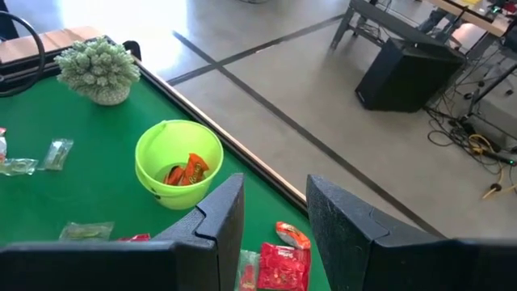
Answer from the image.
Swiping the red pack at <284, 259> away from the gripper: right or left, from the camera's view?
right
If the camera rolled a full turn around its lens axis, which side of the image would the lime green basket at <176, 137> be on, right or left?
left
